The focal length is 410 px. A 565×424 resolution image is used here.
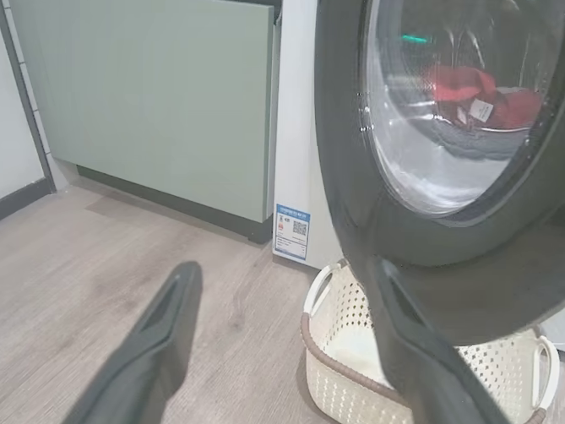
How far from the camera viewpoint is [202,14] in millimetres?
686

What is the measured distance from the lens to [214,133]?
2.583ft

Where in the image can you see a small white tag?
[480, 110]

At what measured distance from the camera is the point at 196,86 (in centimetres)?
75.7

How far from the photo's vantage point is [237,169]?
31.74 inches

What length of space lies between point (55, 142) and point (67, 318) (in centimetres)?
47.7

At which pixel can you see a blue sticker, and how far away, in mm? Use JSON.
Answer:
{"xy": [290, 231], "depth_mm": 803}

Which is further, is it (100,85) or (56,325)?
(100,85)

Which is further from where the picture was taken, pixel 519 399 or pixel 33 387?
pixel 33 387

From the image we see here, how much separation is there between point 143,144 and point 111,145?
0.094m

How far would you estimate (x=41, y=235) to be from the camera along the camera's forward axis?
0.939 metres

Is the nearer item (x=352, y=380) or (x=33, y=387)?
(x=352, y=380)

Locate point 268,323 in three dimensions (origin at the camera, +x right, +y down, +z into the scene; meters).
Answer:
(-0.026, 0.201, 0.744)

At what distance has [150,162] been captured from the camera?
0.904 m

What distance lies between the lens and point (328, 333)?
67.2 cm

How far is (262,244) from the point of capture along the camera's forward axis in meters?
0.938

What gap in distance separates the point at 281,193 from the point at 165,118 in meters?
0.271

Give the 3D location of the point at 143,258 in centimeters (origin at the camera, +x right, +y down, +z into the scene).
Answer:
(-29.2, 9.9, 88.6)

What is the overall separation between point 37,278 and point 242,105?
0.526m
